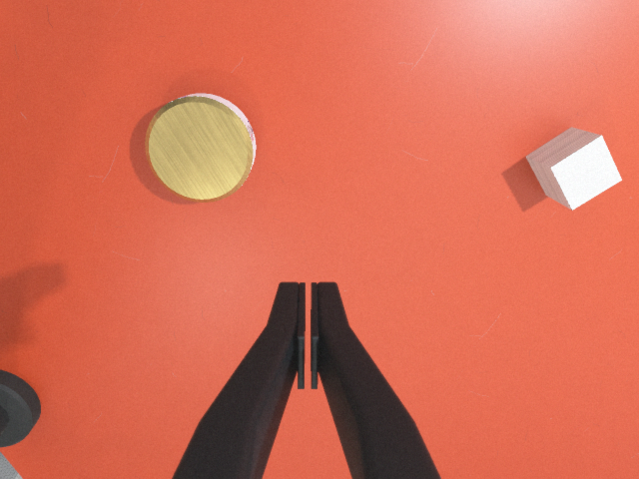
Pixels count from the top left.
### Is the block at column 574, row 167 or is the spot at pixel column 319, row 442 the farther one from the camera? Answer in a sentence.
The more distant is the spot at pixel column 319, row 442.

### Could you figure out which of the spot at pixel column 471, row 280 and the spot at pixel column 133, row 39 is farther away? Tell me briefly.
The spot at pixel column 471, row 280, by depth.

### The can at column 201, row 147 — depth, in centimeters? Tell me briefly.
Around 36.1 cm.

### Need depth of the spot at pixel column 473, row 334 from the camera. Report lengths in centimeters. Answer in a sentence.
I'd say 48.1 cm.

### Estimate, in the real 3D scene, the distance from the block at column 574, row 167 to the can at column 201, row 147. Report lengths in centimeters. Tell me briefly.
Straight line: 29.9 cm.

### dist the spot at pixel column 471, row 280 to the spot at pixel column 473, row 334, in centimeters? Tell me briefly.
approx 6.4 cm

